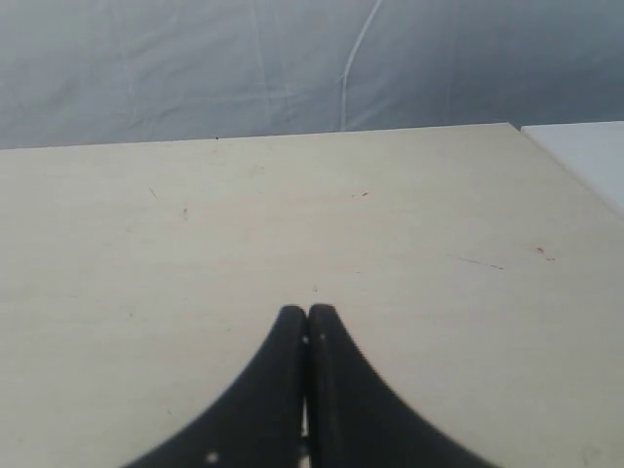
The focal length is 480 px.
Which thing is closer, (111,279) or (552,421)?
(552,421)

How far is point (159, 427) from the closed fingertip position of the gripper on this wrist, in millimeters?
231

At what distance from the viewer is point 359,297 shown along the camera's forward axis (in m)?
0.405

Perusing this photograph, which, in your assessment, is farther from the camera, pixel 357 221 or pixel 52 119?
pixel 52 119

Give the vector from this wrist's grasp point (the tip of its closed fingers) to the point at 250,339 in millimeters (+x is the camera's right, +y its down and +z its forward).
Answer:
(-45, 63, 245)

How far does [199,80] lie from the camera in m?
0.812

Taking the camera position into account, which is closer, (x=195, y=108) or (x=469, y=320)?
(x=469, y=320)

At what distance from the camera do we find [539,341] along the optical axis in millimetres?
366

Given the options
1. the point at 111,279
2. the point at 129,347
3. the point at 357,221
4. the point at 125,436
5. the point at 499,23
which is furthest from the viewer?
the point at 499,23

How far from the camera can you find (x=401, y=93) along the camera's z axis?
0.857m

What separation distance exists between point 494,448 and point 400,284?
153 mm

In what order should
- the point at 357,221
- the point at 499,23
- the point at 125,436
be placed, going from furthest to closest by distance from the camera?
the point at 499,23, the point at 357,221, the point at 125,436

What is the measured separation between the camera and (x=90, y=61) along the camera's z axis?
78.1 centimetres

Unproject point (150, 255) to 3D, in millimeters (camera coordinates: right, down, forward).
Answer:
(-151, 39, 454)

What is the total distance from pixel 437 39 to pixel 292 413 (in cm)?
83.8

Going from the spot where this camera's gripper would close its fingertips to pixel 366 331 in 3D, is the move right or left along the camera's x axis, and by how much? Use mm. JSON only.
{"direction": "right", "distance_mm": 43}

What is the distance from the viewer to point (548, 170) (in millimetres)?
605

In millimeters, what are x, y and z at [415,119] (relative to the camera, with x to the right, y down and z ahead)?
(193, -175, 885)

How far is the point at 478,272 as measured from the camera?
43.4 cm

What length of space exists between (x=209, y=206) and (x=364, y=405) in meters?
0.474

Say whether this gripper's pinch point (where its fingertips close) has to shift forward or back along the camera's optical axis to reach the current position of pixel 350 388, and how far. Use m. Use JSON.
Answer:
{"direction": "back", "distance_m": 0.040}

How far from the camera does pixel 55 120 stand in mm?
824

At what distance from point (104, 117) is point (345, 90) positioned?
41.7cm

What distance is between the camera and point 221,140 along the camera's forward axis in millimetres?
688

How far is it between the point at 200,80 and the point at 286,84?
144 millimetres

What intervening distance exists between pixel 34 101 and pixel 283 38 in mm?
426

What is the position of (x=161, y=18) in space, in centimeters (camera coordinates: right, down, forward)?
(-23.3, -30.7, 75.8)
